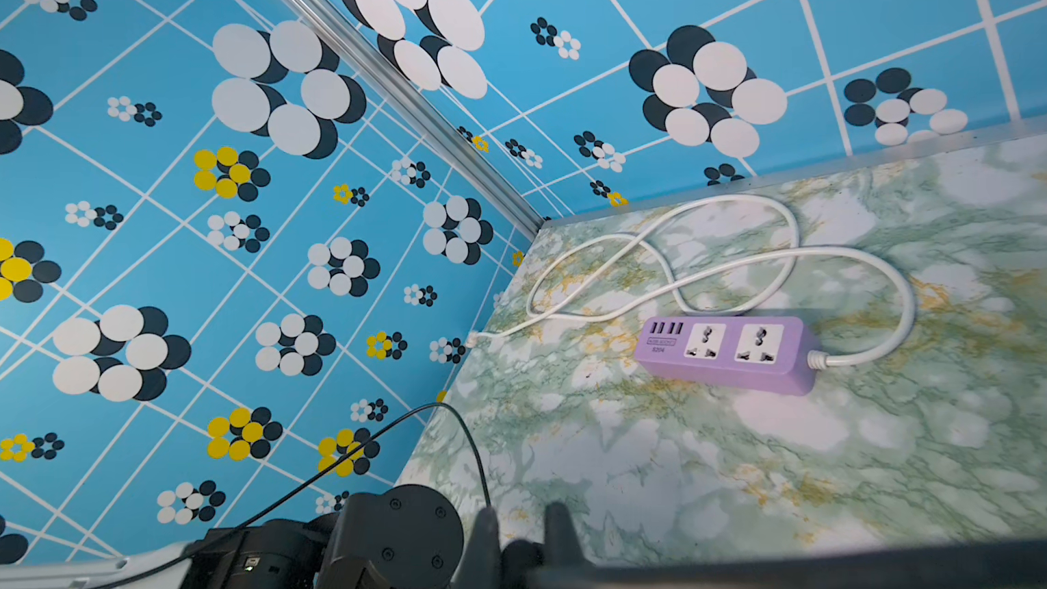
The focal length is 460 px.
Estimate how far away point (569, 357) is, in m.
0.583
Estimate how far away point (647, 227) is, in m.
0.631
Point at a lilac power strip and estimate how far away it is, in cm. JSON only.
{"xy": [729, 351], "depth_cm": 38.6}
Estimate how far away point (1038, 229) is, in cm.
30.4
